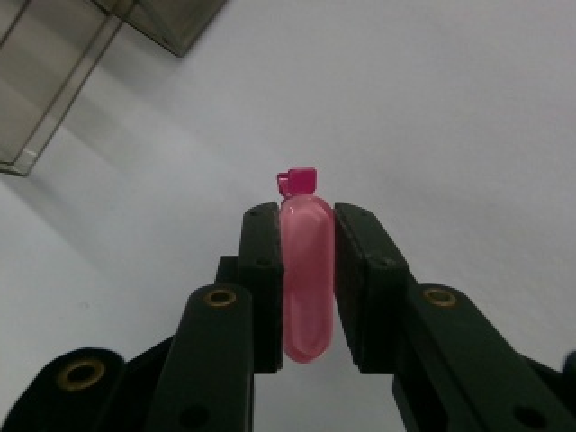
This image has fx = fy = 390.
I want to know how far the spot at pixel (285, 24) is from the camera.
16.7 centimeters

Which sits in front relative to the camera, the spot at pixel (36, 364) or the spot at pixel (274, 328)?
the spot at pixel (274, 328)

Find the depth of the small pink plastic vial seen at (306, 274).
9.5 centimeters

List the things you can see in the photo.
I can see black gripper jaws, a pink rounded object with a darker pink tip, and clear plastic containers on a white surface.

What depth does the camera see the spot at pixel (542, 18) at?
15.5 centimeters

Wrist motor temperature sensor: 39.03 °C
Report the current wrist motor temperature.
39.03 °C

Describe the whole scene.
A black two-fingered gripper reaches in from the bottom, with a small, rounded pink object between its jaws. Below is a plain white surface, and transparent, box-like plastic containers are partly visible in the upper left corner.

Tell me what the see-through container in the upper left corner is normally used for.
A clear container like that is normally used for holding or storing small items.

